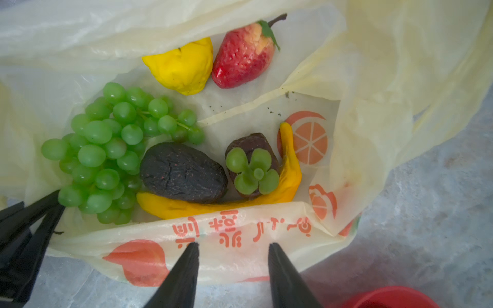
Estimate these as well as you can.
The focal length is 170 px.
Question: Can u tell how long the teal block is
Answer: not in the image

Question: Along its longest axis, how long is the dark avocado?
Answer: 8.3 centimetres

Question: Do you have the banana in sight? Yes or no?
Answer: yes

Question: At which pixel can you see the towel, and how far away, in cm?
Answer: no towel in view

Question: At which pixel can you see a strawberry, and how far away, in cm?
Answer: column 243, row 55, 16.8 centimetres

